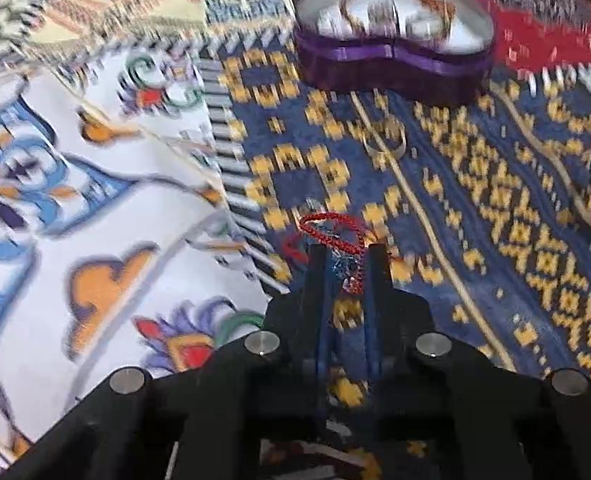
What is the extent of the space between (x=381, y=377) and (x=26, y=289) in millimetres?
105

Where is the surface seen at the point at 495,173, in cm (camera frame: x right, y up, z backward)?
(8.5, 2.6, -17.3)

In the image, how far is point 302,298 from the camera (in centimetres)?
10.2

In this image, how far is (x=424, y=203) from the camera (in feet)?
0.55

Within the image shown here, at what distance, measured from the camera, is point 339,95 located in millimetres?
204

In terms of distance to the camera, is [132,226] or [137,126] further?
[137,126]

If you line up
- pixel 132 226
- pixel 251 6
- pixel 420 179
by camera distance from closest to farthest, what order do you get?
1. pixel 132 226
2. pixel 420 179
3. pixel 251 6

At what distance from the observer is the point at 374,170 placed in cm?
17.8

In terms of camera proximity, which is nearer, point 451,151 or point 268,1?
point 451,151

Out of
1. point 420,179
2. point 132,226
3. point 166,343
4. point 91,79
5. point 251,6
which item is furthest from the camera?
point 251,6

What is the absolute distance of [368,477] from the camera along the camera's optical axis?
103 millimetres

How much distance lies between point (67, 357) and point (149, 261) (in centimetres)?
3.9

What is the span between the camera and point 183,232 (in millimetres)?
139

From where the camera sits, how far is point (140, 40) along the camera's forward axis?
0.21 metres

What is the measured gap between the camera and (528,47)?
215 mm

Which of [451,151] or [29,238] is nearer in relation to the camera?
[29,238]

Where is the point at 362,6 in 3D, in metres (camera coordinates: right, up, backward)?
(0.033, 0.121, -0.203)

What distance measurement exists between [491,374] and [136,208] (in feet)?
0.39

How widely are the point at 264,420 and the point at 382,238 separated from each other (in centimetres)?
9.8

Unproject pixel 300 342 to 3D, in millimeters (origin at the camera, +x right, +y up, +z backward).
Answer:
(1, -21, -90)

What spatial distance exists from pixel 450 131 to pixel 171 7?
0.573 ft

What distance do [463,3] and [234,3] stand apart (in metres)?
0.14

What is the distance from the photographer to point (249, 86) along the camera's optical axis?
20.5 cm
